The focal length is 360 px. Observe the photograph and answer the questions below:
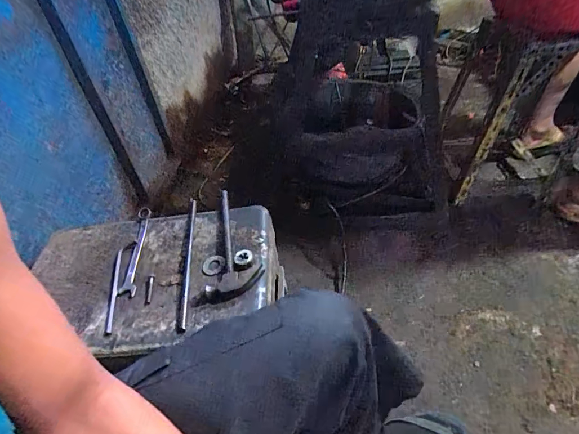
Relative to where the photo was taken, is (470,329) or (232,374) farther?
(470,329)

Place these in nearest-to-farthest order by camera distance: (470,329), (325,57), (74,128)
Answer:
(470,329)
(74,128)
(325,57)

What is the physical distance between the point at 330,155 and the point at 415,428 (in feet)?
2.73

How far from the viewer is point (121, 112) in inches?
48.15

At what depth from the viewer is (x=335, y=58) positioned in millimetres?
1439

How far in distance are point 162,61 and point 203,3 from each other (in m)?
1.08

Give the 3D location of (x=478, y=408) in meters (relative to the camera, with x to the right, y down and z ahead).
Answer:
(0.410, 0.417, 0.785)

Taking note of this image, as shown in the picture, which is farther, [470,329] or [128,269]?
[470,329]

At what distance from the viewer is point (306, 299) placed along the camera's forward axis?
43.7cm

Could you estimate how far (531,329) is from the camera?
2.982 ft

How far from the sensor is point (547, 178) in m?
1.16

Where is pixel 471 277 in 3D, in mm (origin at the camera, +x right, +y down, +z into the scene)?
(509, 169, 1010)

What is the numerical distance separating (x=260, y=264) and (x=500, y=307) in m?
0.70

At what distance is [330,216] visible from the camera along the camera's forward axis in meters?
1.29

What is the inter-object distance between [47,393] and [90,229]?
0.58 meters

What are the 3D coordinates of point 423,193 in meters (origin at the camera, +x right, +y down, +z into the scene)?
(0.437, -0.076, 1.182)

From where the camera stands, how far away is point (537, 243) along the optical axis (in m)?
1.15

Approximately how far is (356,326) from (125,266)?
0.49 metres

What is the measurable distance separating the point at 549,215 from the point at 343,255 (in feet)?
2.19

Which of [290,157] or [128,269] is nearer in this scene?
[128,269]

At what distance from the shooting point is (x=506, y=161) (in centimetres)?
134.0

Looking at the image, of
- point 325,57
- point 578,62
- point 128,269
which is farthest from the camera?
point 325,57

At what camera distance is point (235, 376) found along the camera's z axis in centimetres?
39.6
